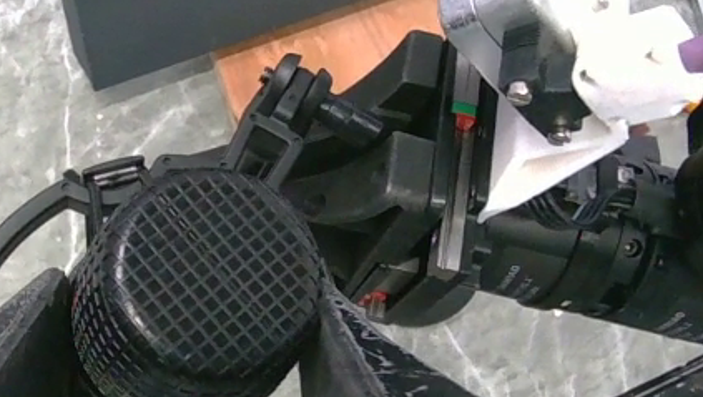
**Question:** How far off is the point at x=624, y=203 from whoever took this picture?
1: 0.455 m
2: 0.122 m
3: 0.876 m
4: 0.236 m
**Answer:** 4

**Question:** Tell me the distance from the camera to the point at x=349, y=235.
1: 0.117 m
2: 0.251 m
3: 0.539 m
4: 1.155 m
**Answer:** 2

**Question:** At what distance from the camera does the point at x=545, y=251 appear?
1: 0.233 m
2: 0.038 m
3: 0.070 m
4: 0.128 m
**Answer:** 1

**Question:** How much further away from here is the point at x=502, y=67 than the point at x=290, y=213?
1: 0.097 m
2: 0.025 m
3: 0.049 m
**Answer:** 3

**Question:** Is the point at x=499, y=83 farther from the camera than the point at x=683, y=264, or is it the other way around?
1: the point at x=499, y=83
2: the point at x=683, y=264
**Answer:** 2

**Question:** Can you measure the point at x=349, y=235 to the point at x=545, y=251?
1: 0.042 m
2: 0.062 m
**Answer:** 2

